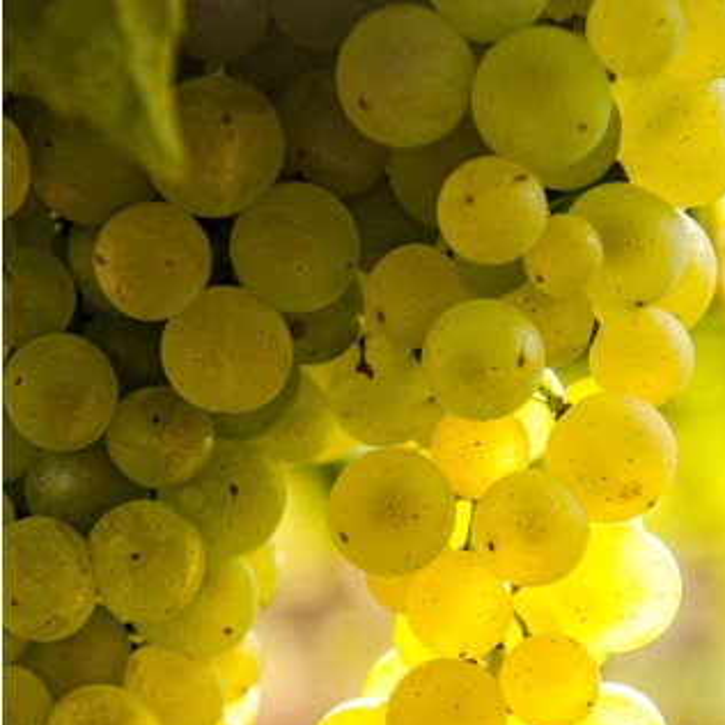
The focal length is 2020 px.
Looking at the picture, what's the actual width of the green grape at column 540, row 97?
roughly 1.5 cm
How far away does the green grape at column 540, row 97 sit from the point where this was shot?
I'd estimate 22.1 cm.
